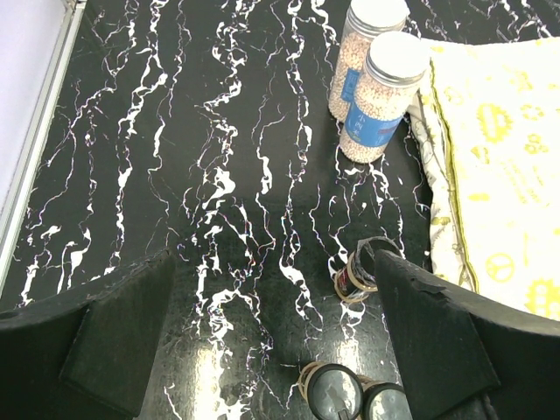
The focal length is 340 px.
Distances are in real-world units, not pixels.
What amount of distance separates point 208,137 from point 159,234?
0.467ft

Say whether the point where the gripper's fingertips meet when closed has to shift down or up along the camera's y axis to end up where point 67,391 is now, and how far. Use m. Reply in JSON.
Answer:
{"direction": "down", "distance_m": 0.020}

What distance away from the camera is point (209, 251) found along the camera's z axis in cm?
38.9

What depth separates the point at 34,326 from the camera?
0.063 meters

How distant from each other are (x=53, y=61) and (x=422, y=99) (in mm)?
532

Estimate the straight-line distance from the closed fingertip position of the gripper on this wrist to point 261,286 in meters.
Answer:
0.234

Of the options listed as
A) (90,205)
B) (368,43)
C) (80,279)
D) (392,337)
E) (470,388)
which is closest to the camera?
(470,388)

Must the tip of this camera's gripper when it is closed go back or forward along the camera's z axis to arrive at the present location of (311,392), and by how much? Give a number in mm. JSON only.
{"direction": "forward", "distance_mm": 94}

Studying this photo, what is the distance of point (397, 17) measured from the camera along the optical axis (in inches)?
12.91

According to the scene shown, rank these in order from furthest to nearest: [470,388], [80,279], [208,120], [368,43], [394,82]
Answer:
[208,120] → [80,279] → [368,43] → [394,82] → [470,388]

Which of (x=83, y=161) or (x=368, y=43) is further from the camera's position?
(x=83, y=161)

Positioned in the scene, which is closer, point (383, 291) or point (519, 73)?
point (383, 291)

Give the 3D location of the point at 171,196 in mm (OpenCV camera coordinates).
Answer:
(-134, -20, 414)

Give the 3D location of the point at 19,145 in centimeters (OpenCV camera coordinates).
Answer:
(-35.5, -9.2, 45.8)

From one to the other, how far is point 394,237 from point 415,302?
0.994ft

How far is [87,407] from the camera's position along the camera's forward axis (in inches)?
3.22

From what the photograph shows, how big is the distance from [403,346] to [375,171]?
339 mm

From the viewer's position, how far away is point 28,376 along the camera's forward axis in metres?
0.062

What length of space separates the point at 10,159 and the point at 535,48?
0.739 metres

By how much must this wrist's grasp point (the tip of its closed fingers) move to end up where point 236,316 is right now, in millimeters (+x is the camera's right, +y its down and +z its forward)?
(-45, 90, 213)

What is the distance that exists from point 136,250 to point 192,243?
64mm

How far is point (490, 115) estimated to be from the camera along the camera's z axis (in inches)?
17.05

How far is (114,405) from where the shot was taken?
0.309ft

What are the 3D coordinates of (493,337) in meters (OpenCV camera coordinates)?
(0.044, 0.026, 0.071)

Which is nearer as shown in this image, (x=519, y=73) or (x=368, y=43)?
(x=368, y=43)

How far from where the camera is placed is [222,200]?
413 millimetres

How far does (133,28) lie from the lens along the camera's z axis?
0.523 metres
